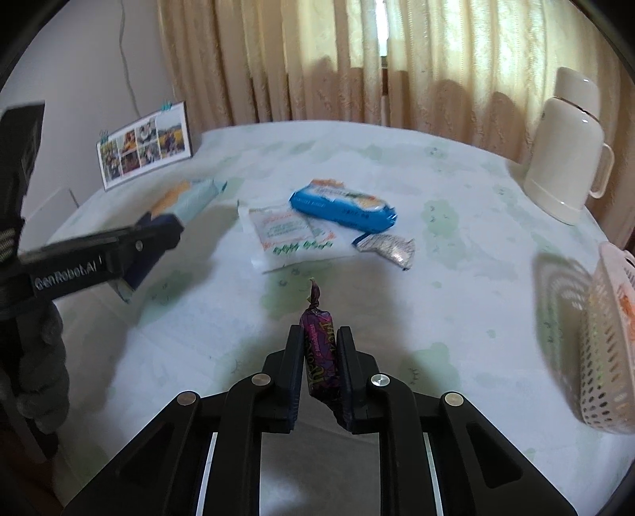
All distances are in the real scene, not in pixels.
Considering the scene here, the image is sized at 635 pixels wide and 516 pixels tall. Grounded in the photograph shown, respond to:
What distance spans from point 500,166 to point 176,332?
0.537 meters

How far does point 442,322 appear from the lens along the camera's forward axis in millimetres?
149

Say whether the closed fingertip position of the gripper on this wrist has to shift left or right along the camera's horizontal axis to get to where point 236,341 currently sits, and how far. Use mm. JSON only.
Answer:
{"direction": "left", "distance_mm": 56}

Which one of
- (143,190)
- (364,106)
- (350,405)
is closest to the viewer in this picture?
(350,405)

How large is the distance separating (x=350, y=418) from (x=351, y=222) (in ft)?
0.569

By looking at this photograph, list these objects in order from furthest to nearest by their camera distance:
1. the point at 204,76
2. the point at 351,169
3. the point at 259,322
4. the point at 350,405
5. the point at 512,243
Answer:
the point at 204,76 > the point at 351,169 > the point at 512,243 > the point at 259,322 > the point at 350,405

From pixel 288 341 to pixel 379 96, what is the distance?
880mm

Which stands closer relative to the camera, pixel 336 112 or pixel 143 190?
pixel 143 190

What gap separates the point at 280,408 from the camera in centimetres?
6.6

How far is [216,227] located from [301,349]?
199 mm

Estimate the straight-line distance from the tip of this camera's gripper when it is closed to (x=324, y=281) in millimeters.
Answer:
61

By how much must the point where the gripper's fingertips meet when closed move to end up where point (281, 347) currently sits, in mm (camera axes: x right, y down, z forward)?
(-25, 14, 19)

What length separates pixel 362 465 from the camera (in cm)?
9.4

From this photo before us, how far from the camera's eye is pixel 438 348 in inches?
5.36

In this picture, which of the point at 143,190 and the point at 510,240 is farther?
the point at 143,190

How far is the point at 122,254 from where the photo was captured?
0.099m

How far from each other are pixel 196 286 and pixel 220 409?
14.6 centimetres

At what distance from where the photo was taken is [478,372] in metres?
0.119

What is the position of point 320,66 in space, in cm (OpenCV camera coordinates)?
(0.7, -77.1, 69.4)

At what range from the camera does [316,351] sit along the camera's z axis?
105 millimetres

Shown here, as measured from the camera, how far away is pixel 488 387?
0.111 m

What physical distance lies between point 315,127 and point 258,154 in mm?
127

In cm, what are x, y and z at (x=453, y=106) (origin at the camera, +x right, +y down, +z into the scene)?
(48.3, -57.9, 63.4)

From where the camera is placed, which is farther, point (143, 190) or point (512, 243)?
point (143, 190)

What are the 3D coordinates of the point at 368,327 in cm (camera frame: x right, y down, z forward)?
(3.3, 3.8, 15.3)

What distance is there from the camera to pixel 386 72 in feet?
2.051

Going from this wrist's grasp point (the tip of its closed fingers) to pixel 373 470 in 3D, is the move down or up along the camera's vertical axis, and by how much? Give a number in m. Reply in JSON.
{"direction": "down", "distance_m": 0.067}
